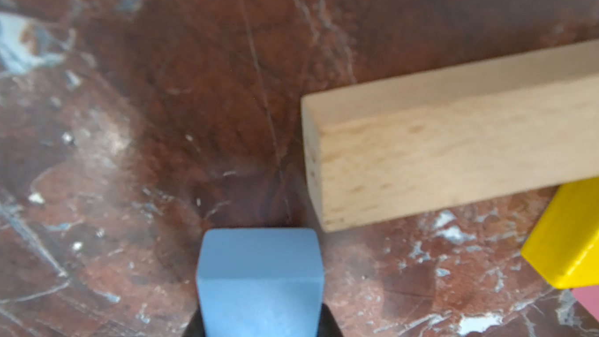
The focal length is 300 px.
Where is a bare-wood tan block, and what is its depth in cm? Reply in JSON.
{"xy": [457, 135], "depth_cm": 5.4}
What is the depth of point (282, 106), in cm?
6.3
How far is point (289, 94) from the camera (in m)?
0.062
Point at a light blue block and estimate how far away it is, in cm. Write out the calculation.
Location: (260, 268)
Edge pixels: (203, 318), (318, 318)
Apparent size = 318 - 203 = 115 px
Physical size ~ 2.8 cm
Distance = focal length * physical size / apparent size = 300 * 2.8 / 115 = 7.3 cm
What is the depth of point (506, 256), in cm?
10.2
